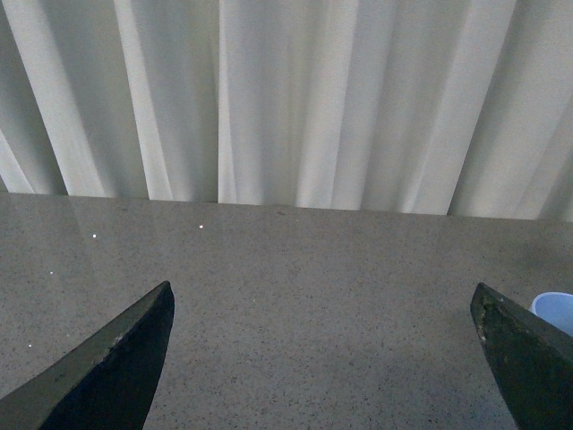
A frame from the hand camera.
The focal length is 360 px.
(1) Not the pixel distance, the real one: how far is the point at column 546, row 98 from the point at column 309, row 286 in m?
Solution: Approx. 0.461 m
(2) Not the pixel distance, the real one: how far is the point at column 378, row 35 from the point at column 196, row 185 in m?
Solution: Approx. 0.416 m
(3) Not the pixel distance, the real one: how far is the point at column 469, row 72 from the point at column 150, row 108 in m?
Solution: Approx. 0.493 m
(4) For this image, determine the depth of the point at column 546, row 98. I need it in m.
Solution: Approx. 0.540 m
